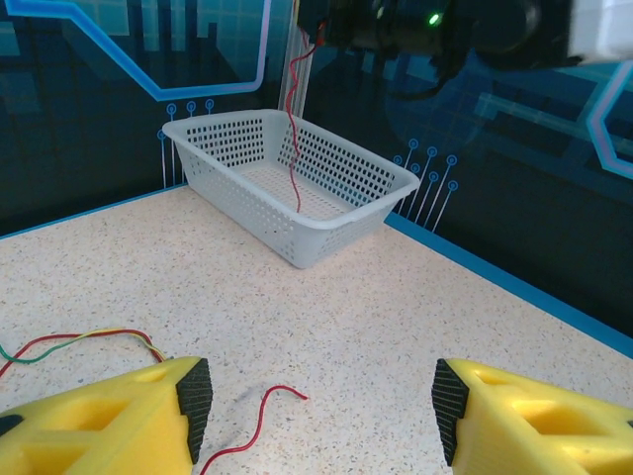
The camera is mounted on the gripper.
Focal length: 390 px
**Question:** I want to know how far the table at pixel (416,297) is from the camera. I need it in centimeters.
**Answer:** Around 53.0 centimeters

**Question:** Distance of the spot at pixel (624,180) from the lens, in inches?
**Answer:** Around 19.7 inches

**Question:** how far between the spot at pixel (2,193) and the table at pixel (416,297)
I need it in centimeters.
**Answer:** Around 55.1 centimeters

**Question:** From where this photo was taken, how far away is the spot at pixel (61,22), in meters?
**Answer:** Around 0.441 meters

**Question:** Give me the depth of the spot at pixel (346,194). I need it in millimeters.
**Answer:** Around 687 millimeters

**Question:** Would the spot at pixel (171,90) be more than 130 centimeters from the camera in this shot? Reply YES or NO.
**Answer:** NO

